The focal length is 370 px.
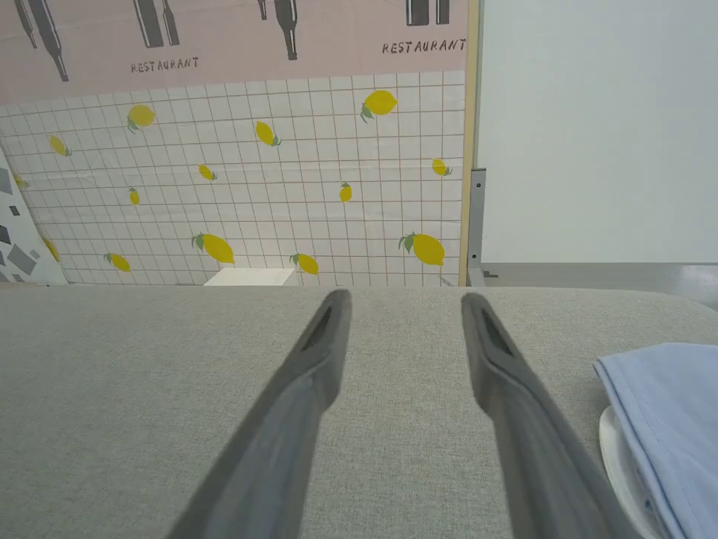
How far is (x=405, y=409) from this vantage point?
0.901 ft

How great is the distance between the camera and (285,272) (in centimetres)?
103.9

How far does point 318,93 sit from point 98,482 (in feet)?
2.591

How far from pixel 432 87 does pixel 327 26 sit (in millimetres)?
251

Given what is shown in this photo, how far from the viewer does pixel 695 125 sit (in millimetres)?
826

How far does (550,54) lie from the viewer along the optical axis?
0.831 m

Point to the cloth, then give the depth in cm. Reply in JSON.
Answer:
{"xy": [403, 300], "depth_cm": 42.6}

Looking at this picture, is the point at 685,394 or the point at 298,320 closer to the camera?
the point at 685,394

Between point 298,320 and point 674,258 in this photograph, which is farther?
point 674,258

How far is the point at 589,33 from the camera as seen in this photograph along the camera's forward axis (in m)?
0.795

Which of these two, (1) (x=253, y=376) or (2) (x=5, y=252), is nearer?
(1) (x=253, y=376)

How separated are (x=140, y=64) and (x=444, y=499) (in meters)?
1.054

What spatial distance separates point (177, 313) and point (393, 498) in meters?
0.337

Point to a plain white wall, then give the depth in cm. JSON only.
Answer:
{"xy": [663, 127], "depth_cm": 84.5}

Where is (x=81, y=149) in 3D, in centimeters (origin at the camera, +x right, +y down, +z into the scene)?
(-72.6, -31.5, 101.1)

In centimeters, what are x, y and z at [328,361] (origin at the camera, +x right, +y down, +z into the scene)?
(-0.7, 2.2, 8.8)

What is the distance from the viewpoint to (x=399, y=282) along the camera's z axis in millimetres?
993

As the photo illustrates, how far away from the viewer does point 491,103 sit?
2.965ft

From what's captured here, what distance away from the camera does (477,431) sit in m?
0.250
